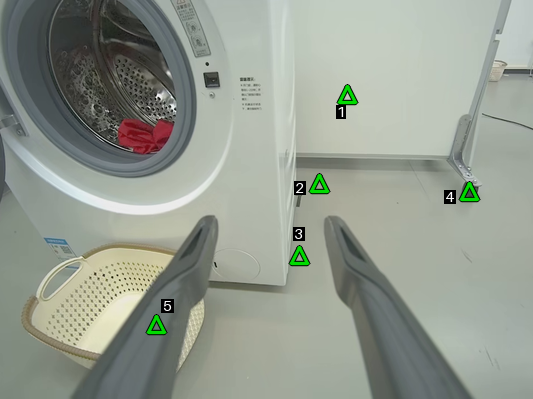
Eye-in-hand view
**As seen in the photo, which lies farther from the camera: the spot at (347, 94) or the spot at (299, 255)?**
the spot at (347, 94)

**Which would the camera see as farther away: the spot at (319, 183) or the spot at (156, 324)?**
the spot at (319, 183)

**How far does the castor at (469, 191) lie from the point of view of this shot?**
about 89.5 cm

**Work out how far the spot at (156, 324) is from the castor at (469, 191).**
about 108.4 cm

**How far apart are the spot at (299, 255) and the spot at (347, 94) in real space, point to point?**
about 58.9 cm

